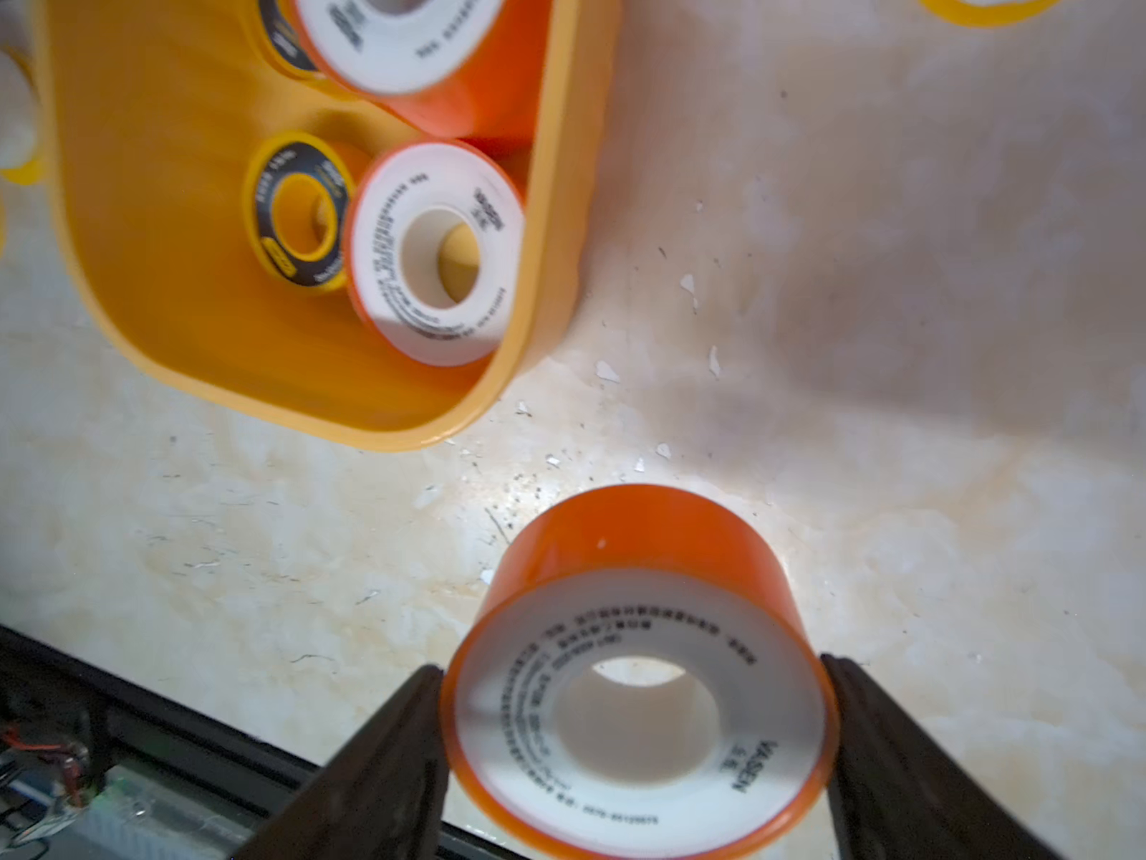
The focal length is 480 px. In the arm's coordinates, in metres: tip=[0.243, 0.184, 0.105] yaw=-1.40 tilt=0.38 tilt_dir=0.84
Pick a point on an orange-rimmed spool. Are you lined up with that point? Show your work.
Orange-rimmed spool: pixel (636, 581)
Where the gripper would land: (699, 514)
Offset right in the picture ≈ 0.003 m
Offset up in the picture ≈ 0.030 m (measured parallel to the ground, though from here the point appears below the landing spot)
Picture right, in the arm's axes = (cos(yaw), sin(yaw)) = (cos(-1.40), sin(-1.40)) = (0.170, -0.985)
Picture up, in the arm's axes = (-sin(yaw), cos(yaw)) = (0.985, 0.170)
Move = offset right · picture right + offset up · picture up = 0.003 · (0.170, -0.985) + 0.030 · (0.985, 0.170) = (0.030, 0.002) m
Goal = tip + move = (0.243, 0.184) + (0.030, 0.002) = (0.273, 0.186) m
Distance to move = √(0.030² + 0.002²) = 0.030 m
Lined up (within 0.02 m)? 0.030 ≥ 0.02, so no
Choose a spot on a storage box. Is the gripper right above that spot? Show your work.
Storage box: pixel (157, 284)
Where the gripper would land: (699, 514)
Offset right in the picture ≈ -0.182 m
Offset up in the picture ≈ 0.079 m
Picture right, in the arm's axes = (cos(yaw), sin(yaw)) = (cos(-1.40), sin(-1.40)) = (0.170, -0.985)
Picture up, in the arm's axes = (-sin(yaw), cos(yaw)) = (0.985, 0.170)
Move = offset right · picture right + offset up · picture up = -0.182 · (0.170, -0.985) + 0.079 · (0.985, 0.170) = (0.047, 0.193) m
Goal = tip + move = (0.243, 0.184) + (0.047, 0.193) = (0.290, 0.377) m
Distance to move = √(0.047² + 0.193²) = 0.199 m
Lined up (within 0.02 m)? 0.199 ≥ 0.02, so no
